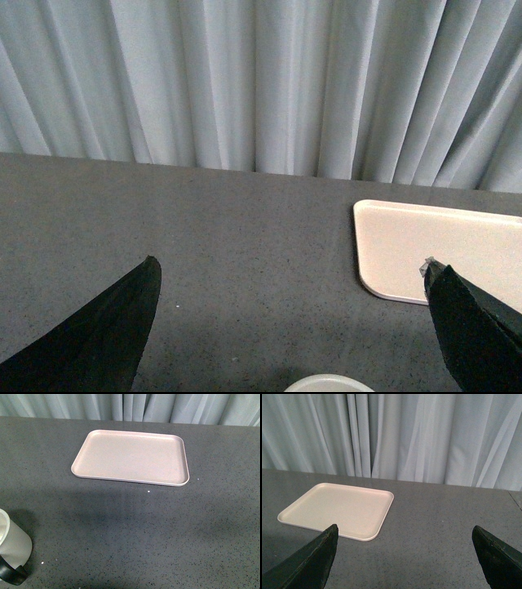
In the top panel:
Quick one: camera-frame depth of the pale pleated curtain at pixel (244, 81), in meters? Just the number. 0.624
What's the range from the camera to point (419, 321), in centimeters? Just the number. 36.8
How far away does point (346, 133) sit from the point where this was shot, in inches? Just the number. 24.5
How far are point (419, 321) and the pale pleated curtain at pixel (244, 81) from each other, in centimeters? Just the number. 49.4
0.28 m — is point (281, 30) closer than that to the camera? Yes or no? No
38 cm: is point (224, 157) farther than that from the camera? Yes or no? Yes
